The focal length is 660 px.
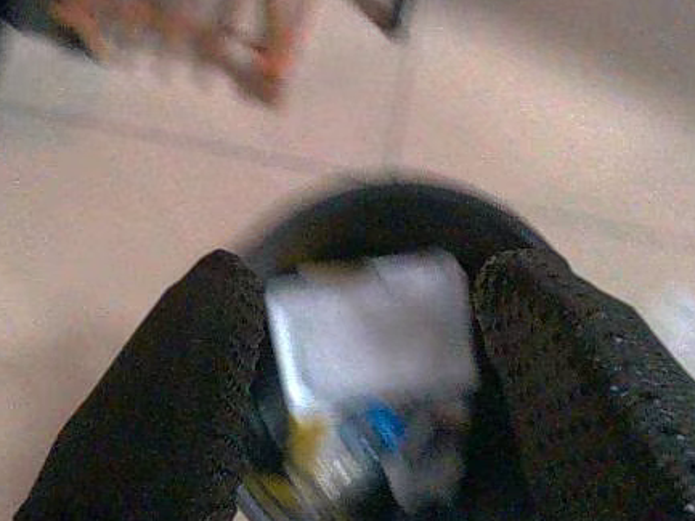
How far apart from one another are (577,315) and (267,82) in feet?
2.09

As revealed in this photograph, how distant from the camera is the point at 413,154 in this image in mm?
683

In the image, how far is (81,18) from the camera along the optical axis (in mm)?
608

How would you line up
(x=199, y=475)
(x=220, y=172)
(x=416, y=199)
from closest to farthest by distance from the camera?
(x=199, y=475)
(x=416, y=199)
(x=220, y=172)

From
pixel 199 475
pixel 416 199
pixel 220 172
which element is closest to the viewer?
pixel 199 475

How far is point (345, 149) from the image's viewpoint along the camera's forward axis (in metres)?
0.67

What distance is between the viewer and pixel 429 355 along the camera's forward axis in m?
0.50

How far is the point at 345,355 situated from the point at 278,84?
326 mm

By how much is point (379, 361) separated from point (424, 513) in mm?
109

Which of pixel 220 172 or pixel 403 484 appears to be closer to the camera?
pixel 403 484

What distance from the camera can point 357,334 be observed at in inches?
19.40

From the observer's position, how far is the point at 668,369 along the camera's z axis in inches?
2.78

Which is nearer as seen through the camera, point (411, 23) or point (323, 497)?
point (323, 497)

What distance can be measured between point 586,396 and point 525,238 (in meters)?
0.36

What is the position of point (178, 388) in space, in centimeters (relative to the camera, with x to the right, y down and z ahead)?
(-1.8, 1.4, 7.0)

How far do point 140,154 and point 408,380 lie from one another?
14.08 inches

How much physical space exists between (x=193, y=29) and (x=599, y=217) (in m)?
0.47

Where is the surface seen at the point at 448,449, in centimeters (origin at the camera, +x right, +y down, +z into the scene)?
(7.5, 14.0, 49.6)

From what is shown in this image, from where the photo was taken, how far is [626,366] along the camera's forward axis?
7.0 cm

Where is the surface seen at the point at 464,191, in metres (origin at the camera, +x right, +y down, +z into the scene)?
(0.077, -0.046, 0.433)

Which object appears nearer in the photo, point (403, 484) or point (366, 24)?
point (403, 484)

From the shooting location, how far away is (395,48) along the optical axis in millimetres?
707

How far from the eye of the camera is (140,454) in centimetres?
6.4
